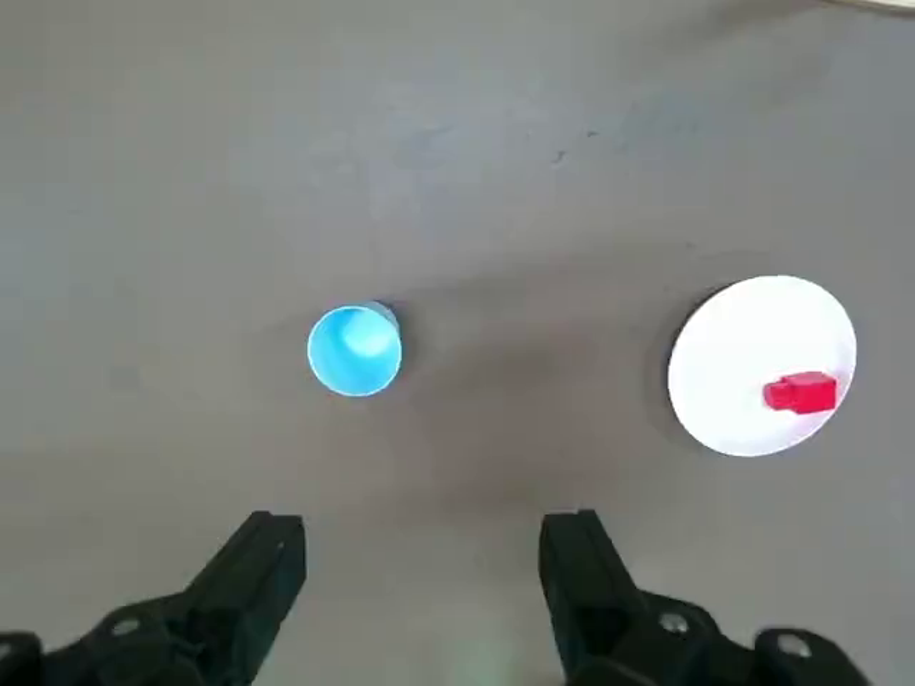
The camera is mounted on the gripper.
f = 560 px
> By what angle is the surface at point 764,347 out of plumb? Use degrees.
90
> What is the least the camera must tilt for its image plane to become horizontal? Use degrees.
15
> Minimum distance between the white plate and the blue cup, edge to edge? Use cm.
25.7
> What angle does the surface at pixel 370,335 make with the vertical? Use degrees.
88
